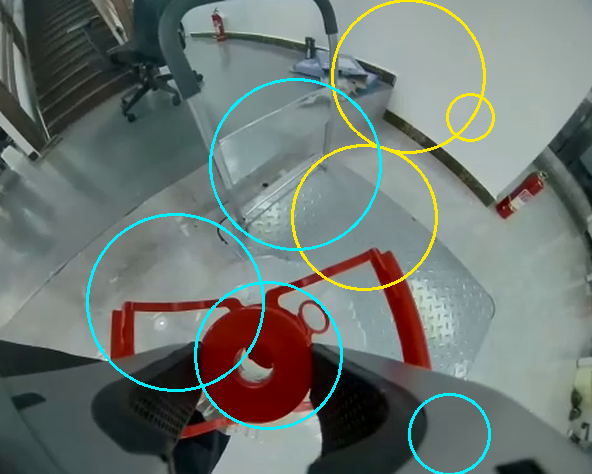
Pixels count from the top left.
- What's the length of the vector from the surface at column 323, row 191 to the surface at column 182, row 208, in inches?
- Roughly 25.2 inches.
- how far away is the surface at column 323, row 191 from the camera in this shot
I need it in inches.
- Roughly 32.0 inches.
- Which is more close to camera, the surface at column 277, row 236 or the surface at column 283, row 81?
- The surface at column 277, row 236.
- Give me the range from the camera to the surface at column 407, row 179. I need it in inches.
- Roughly 45.1 inches.
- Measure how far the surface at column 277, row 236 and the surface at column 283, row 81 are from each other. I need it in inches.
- Roughly 45.8 inches.
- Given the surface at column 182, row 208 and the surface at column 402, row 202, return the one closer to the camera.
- The surface at column 182, row 208.
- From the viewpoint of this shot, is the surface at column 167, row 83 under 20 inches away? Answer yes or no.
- No.
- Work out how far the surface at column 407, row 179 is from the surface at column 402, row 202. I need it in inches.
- Roughly 8.4 inches.
